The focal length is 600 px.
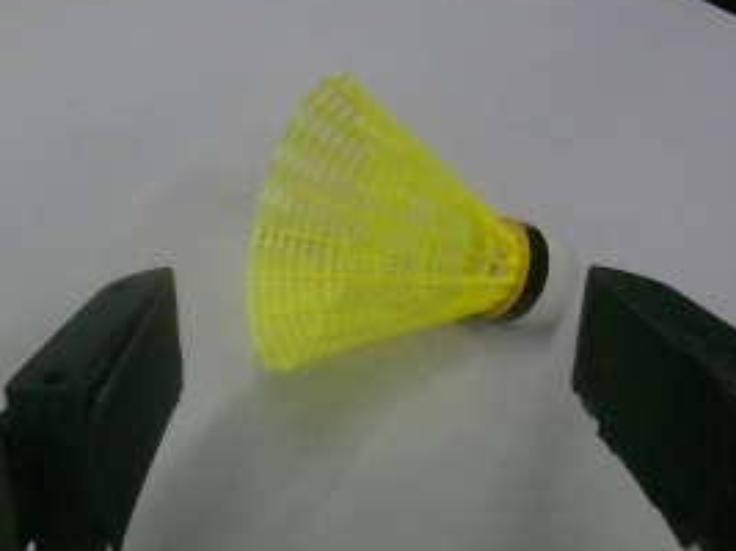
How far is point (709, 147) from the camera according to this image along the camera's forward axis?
0.777ft

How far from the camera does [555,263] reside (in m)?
0.151

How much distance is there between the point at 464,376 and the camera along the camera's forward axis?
0.515ft

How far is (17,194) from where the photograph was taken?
15.8cm

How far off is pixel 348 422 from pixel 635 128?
16.7 cm

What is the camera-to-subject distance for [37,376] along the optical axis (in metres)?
0.064

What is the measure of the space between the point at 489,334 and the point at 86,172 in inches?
4.86

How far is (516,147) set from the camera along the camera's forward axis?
0.214 m

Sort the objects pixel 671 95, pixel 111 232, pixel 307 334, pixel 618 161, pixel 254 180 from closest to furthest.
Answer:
pixel 307 334 < pixel 111 232 < pixel 254 180 < pixel 618 161 < pixel 671 95

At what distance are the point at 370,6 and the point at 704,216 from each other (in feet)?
0.489

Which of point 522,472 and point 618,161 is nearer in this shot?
point 522,472

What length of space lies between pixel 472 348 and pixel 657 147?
12.4 cm

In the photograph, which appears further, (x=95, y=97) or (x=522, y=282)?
(x=95, y=97)

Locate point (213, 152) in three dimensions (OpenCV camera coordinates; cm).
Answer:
(-4.8, -3.8, 18.2)

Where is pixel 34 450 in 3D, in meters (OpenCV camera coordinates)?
(-0.037, 0.019, 0.063)

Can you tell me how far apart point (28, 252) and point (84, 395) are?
10.5 cm

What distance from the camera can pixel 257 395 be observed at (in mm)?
141

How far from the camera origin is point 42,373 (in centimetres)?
6.5

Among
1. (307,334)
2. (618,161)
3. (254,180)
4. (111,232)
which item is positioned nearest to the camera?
(307,334)

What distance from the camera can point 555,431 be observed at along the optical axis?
15.4 centimetres

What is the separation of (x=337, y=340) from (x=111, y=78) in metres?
0.125

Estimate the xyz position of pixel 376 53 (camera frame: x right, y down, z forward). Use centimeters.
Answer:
(0.3, -8.5, 22.8)

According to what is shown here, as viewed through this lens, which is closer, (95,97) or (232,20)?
(95,97)
